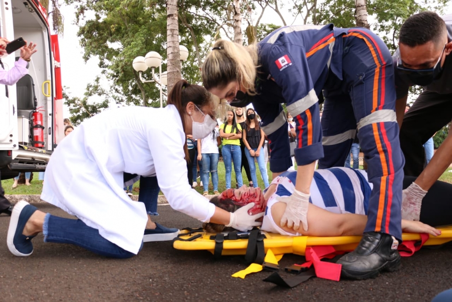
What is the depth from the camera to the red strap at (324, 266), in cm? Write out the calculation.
Edges: (301, 264), (340, 272)
Physical span parallel to the image plane ~ 22.2 cm
Apparent span = sqrt((340 - 301)**2 + (272 - 264)**2) = 40 px
Focal length ~ 390 px
Distance from the camera = focal length * physical span / apparent span = 390 * 22.2 / 40 = 216.4 cm
